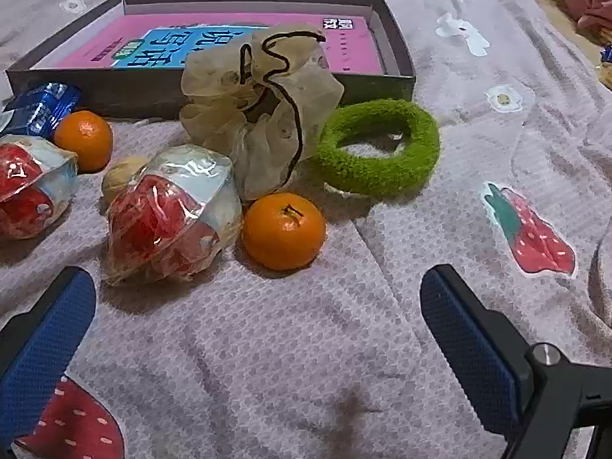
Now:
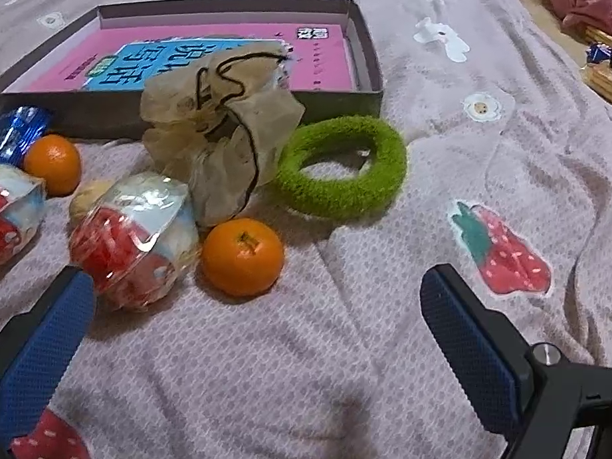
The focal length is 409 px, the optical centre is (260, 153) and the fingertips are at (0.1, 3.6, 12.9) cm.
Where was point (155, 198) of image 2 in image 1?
[202, 168]
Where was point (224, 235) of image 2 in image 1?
[267, 208]
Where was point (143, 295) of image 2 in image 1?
[188, 265]
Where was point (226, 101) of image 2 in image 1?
[270, 76]
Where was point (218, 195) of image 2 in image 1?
[259, 169]
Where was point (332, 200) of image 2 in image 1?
[372, 176]
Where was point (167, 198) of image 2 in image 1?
[213, 168]
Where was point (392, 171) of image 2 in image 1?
[427, 151]
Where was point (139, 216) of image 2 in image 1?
[187, 184]
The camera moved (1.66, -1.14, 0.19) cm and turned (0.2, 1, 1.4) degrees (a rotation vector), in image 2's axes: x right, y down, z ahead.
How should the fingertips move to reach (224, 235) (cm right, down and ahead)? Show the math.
Same point in image 1: (267, 208)
Lens distortion: small
With the camera's turn undone = (267, 208) rotated by (-0.2, -1, -1.4) degrees = (261, 209)
Disparity in x = 261 - 224 = 37 px
Pixels from centre = 261 - 260 = 1 px
Depth = (focal length * move right - pixels from centre * move ahead) / disparity = (409 * 1.66 - 1 * 0.19) / 37 = (678.94 - 0.19) / 37 = 678.75 / 37 = 18.3 cm
Right of the camera = (x - centre x) * depth / focal length = (224 - 260) * 18.3 / 409 = -1.6 cm
Down from the camera = (y - centre y) * depth / focal length = (235 - 153) * 18.3 / 409 = 3.7 cm
Offset = (right, down, depth) - fingertips = (-1.6, 3.7, 18.3) - (0.1, 3.6, 12.9) = (-1.7, 0.1, 5.4) cm
Would closing now pinch that exact spot? no
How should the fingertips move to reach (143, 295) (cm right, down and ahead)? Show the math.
Same point in image 1: (188, 265)
Lens distortion: too large to triangulate
Depth: about 15.1 cm
Right of the camera: about -4.6 cm
Down from the camera: about 5.7 cm
Offset = (right, down, depth) - fingertips = (-4.6, 5.7, 15.1) - (0.1, 3.6, 12.9) = (-4.7, 2.1, 2.2) cm
Would closing now pinch that exact spot? no
